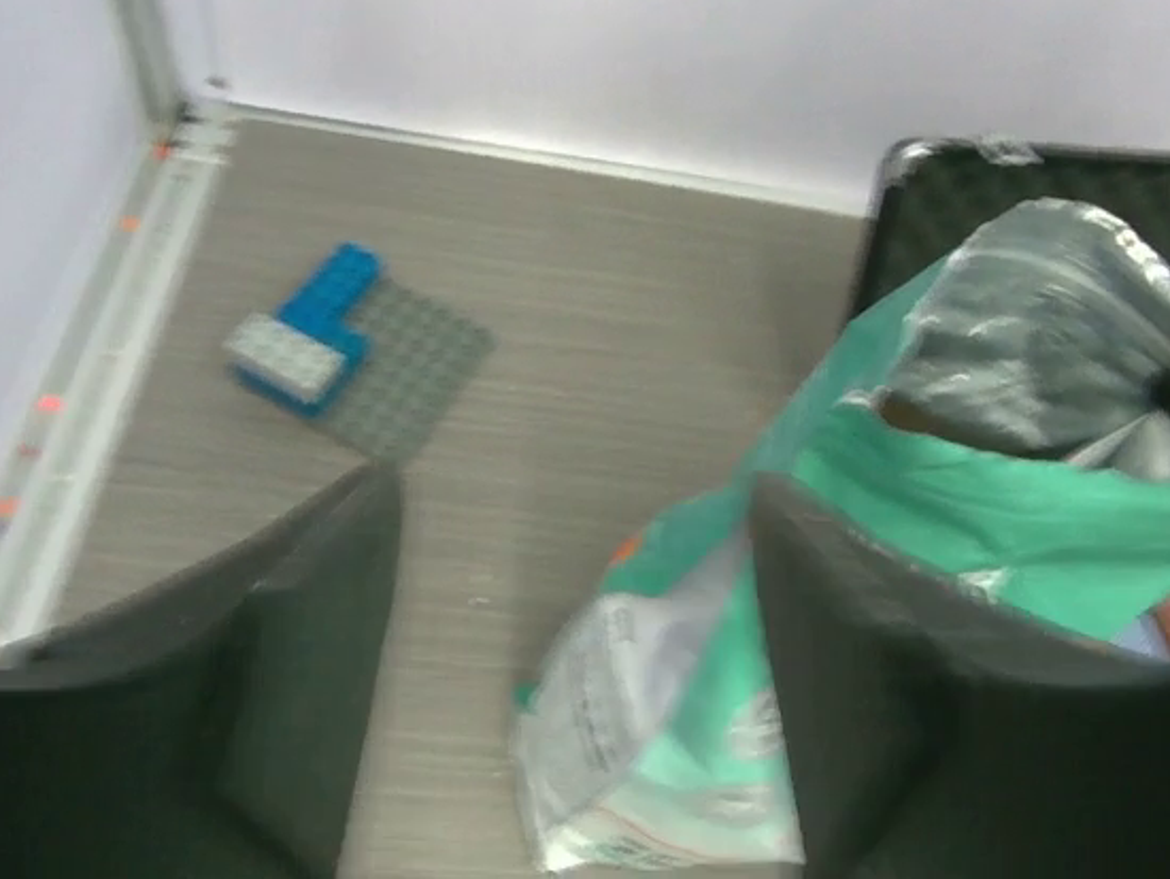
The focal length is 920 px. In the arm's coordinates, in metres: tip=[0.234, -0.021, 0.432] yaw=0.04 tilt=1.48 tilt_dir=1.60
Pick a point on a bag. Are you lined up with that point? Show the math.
Bag: pixel (645, 741)
Going straight down, the gripper lands at: (459, 850)
Offset right in the picture: about 0.062 m
Offset up in the picture: about 0.014 m
Picture right, in the arm's axes = (cos(yaw), sin(yaw)) = (cos(0.04), sin(0.04)) = (0.999, 0.040)
Picture up, in the arm's axes = (-sin(yaw), cos(yaw)) = (-0.040, 0.999)
Move = offset right * picture right + offset up * picture up = 0.062 * (0.999, 0.040) + 0.014 * (-0.040, 0.999) = (0.061, 0.016) m
New position = tip + move = (0.234, -0.021) + (0.061, 0.016) = (0.295, -0.005) m
Length of the move = sqrt(0.061^2 + 0.016^2) = 0.063 m
Lined up (within 0.02 m)? 0.063 >= 0.02, so no
